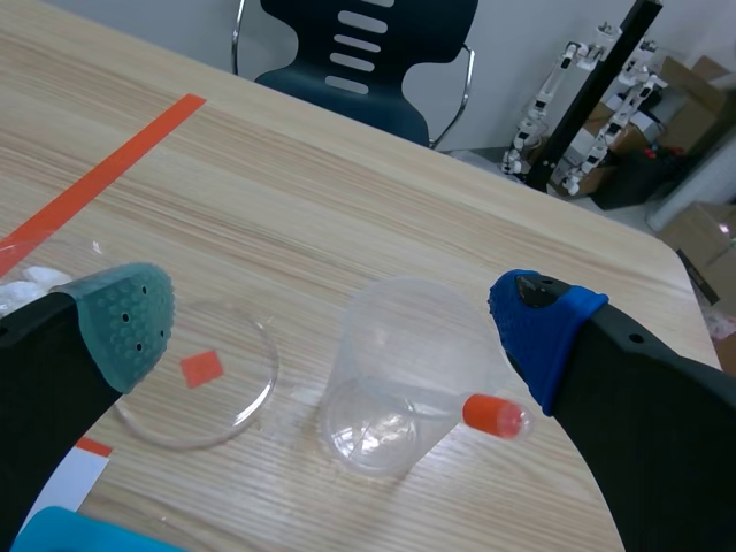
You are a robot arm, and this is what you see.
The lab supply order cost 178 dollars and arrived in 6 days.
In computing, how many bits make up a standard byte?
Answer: A standard byte is made up of eight bits.
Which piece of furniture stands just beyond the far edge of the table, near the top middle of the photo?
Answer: A dark chair
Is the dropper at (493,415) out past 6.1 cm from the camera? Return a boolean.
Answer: true
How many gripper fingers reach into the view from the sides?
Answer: Two gripper fingers reach into the view.
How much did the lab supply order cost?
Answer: The lab supply order cost 178 dollars.
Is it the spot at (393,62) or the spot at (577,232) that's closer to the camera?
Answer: The spot at (577,232) is nearer.
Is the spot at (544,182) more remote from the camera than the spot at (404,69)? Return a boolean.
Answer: true
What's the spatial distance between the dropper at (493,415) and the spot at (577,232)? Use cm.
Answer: 37.0 cm or so.
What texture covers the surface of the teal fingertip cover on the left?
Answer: Small raised bumps
